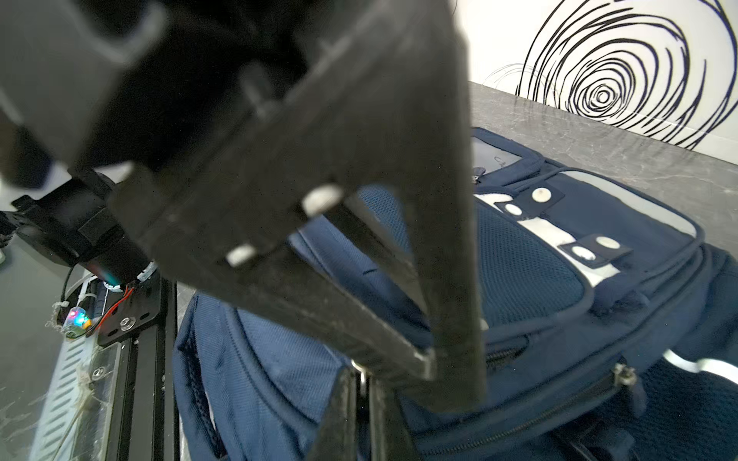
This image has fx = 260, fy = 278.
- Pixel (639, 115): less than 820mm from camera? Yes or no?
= Yes.
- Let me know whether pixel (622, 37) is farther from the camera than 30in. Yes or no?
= No.
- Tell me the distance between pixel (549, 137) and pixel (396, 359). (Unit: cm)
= 51.9
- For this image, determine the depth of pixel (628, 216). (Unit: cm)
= 21.4
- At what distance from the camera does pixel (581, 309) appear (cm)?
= 11.9
